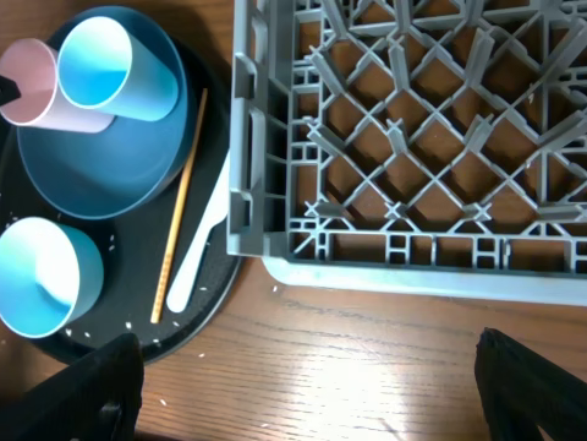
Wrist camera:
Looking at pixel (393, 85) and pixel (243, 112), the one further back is pixel (393, 85).
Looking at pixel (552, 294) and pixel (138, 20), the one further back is pixel (138, 20).
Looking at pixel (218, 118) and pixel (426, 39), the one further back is pixel (218, 118).
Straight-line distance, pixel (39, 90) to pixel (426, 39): 33.5 cm.
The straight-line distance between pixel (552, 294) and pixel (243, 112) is 25.2 cm.
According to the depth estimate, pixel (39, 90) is 35.5 cm from the camera.
